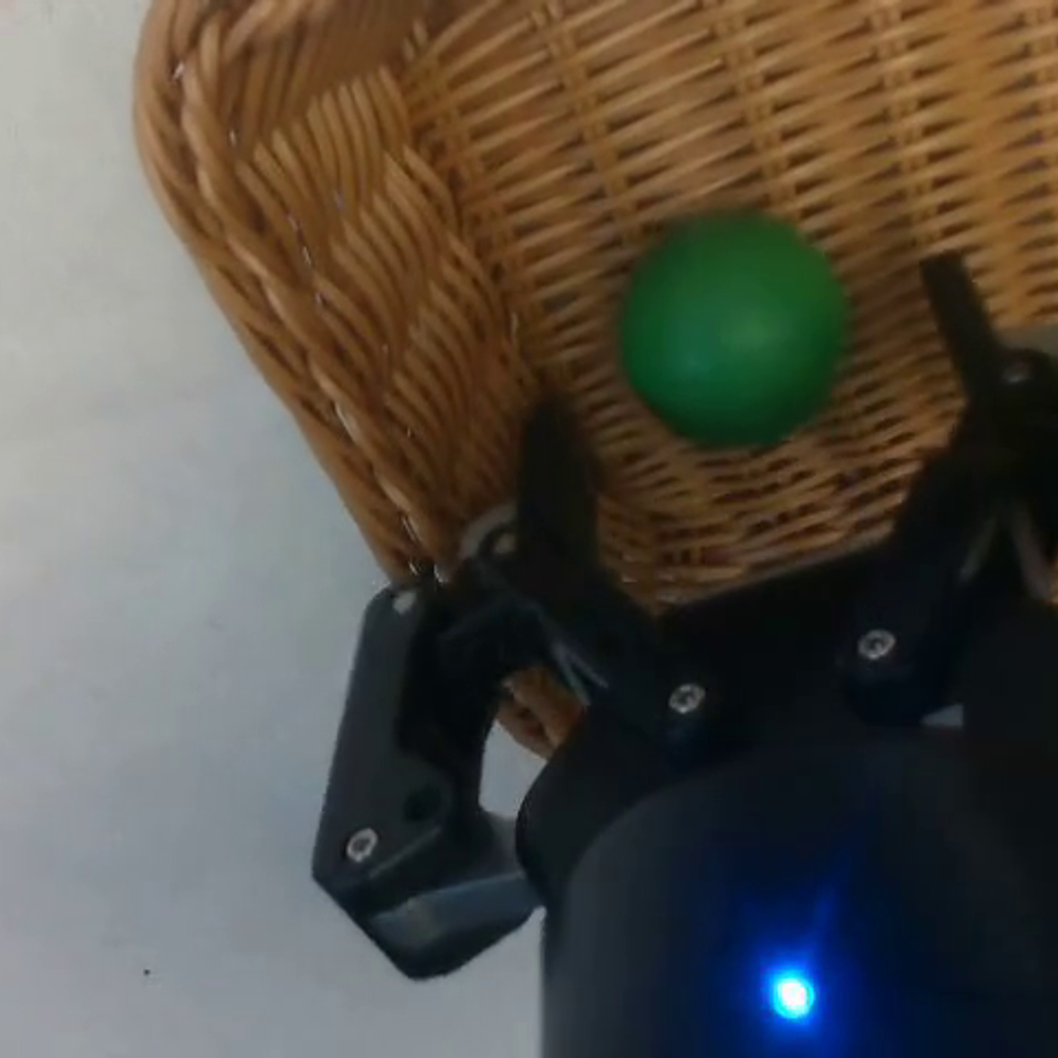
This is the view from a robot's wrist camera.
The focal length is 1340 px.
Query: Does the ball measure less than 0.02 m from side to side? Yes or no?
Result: No
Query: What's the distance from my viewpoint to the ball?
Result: About 0.231 m.
